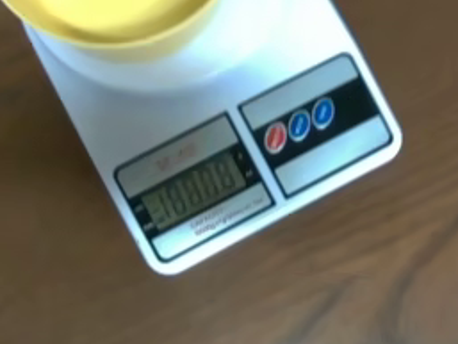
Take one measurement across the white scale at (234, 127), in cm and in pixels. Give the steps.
Actual size: about 14.9 cm
Opposite edges: (92, 155), (344, 26)
Size in the image = sqrt((344 - 92)^2 + (155 - 26)^2) = 283 px
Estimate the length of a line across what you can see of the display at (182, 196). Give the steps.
Actual size: about 5.1 cm
Opposite edges: (150, 213), (237, 168)
Size in the image = sqrt((237 - 150)^2 + (213 - 168)^2) = 98 px
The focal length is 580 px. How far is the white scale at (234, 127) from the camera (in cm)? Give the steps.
Distance = focal length * actual size / size in the image = 580 * 14.9 / 283 = 30.5 cm
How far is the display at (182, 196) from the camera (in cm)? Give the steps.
Distance = focal length * actual size / size in the image = 580 * 5.1 / 98 = 30.2 cm
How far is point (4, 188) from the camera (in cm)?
31.4
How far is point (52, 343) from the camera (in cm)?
30.6
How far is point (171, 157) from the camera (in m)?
0.299
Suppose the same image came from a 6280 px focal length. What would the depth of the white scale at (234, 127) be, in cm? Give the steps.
Distance = focal length * actual size / size in the image = 6280 * 14.9 / 283 = 330.6 cm
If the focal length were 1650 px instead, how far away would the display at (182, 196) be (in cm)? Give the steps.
Distance = focal length * actual size / size in the image = 1650 * 5.1 / 98 = 85.9 cm
